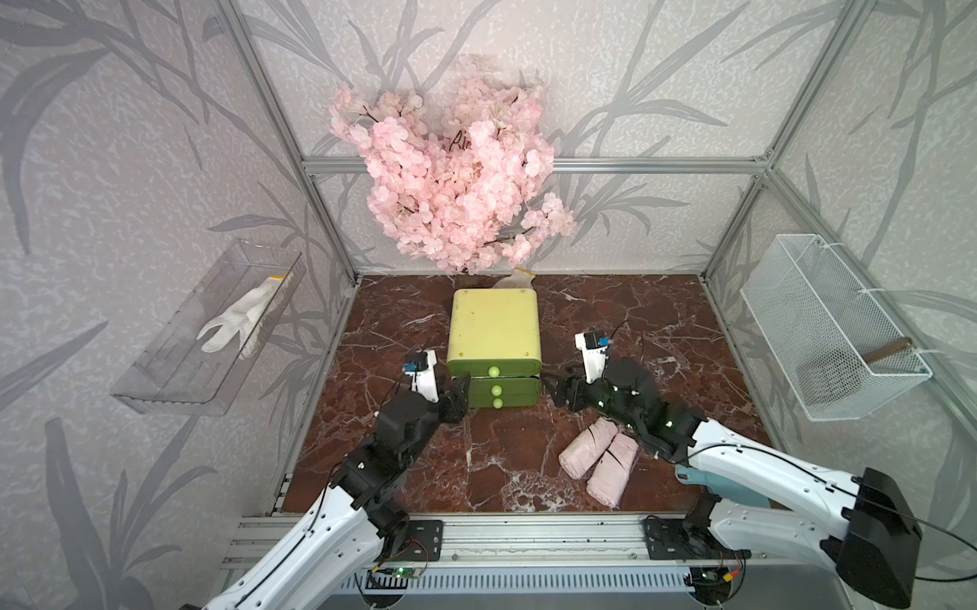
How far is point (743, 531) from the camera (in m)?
0.580
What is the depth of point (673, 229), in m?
1.153
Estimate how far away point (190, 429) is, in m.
0.666
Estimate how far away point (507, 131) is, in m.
0.629
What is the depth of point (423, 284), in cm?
121.0
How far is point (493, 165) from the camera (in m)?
0.656
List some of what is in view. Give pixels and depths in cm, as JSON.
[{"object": "pink cherry blossom tree", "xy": [458, 190], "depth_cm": 74.8}, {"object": "aluminium base rail", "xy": [464, 541], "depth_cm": 76.4}]
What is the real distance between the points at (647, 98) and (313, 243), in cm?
94.5
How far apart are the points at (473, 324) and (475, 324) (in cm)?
0.4
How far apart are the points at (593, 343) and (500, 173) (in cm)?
33.9
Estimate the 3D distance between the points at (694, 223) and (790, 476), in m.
0.835
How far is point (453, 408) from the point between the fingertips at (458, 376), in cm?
11.0
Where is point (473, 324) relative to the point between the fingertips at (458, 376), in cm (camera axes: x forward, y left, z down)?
6.4, -2.3, -10.2
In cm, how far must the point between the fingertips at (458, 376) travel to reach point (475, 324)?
12.5
